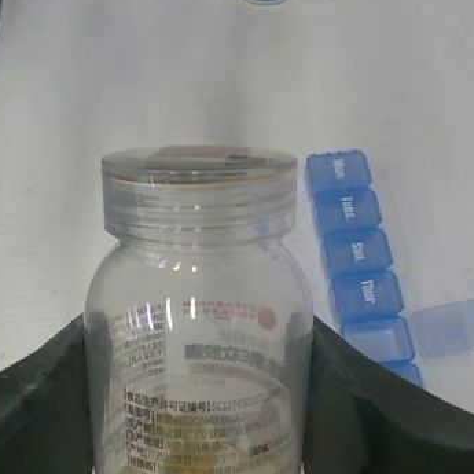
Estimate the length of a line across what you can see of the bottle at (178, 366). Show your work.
Real span: about 4.7 cm
Endpoints: (88, 366), (308, 366)
Span in the image = 308 - 88 = 220 px
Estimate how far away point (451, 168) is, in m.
0.37
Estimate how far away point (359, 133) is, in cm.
38.5
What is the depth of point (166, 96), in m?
0.40
